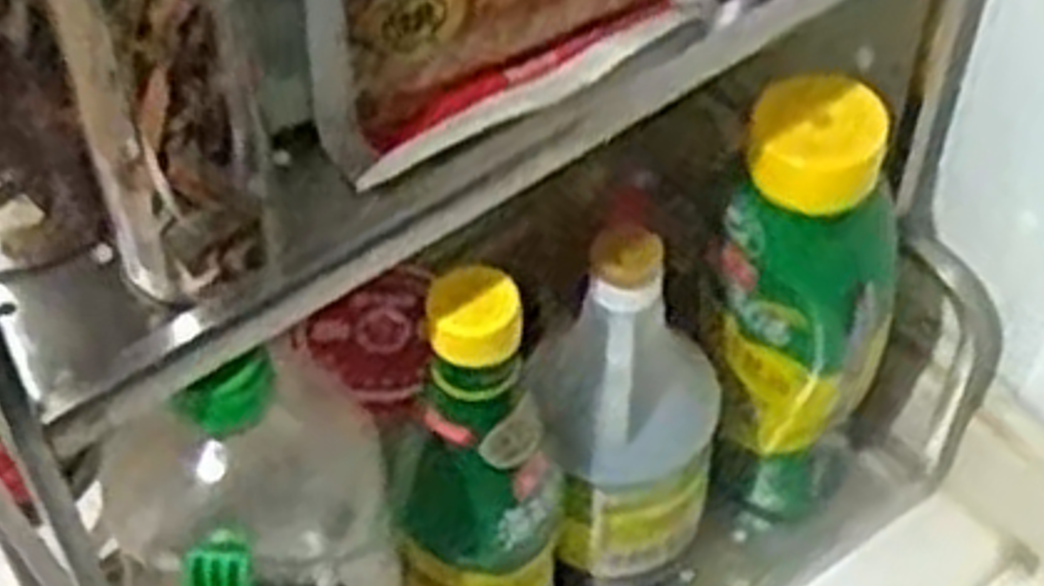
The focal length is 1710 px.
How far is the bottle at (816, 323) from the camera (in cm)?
77.9
